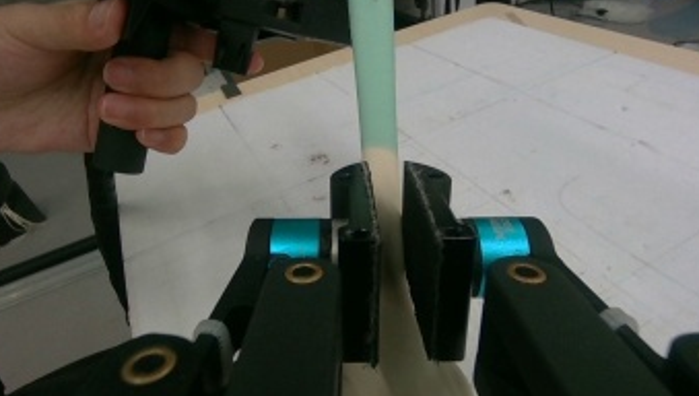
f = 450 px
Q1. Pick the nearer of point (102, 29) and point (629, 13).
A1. point (102, 29)

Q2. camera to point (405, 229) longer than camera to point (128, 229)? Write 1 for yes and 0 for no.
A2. 0

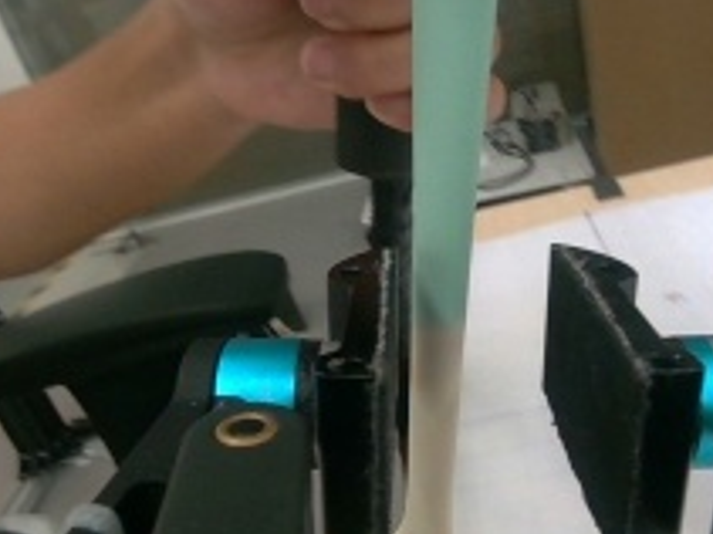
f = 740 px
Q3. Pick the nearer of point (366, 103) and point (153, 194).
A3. point (366, 103)

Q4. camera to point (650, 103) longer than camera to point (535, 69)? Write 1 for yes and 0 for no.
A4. 0

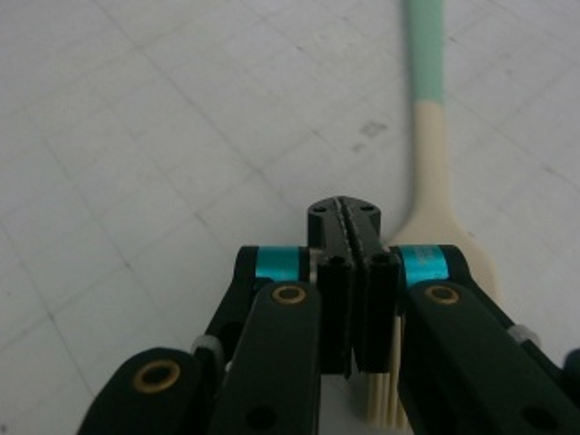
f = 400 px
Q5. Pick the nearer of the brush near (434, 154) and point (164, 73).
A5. brush near (434, 154)

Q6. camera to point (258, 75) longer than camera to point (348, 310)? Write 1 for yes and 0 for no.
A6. 1

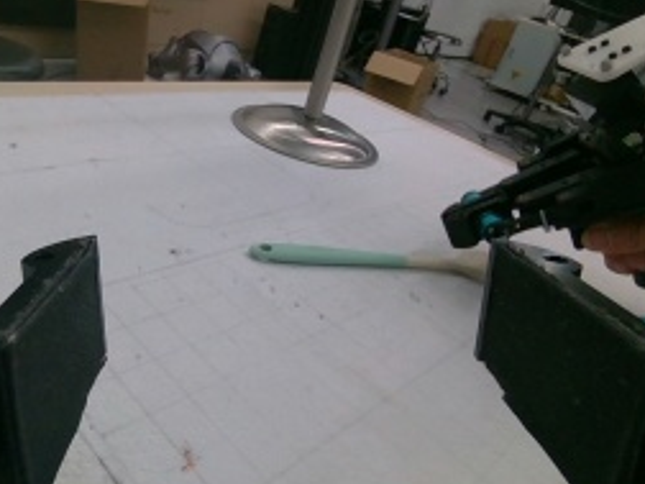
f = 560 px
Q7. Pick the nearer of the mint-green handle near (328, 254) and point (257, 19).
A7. mint-green handle near (328, 254)

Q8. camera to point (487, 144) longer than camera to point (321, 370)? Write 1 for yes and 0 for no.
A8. 1

